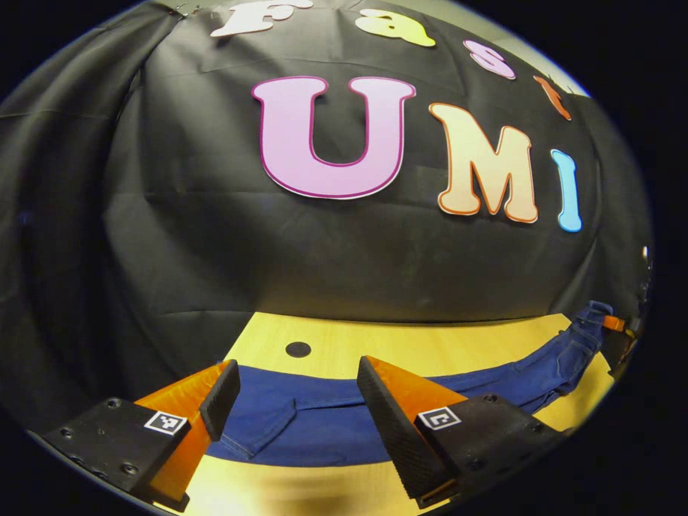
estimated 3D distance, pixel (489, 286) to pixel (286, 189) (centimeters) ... 55.2
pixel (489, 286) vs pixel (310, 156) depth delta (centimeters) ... 12.6
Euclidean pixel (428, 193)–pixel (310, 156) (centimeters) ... 24.4
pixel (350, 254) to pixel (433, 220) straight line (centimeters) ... 19.4
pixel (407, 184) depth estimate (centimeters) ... 44.1
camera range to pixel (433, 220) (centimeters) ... 47.0
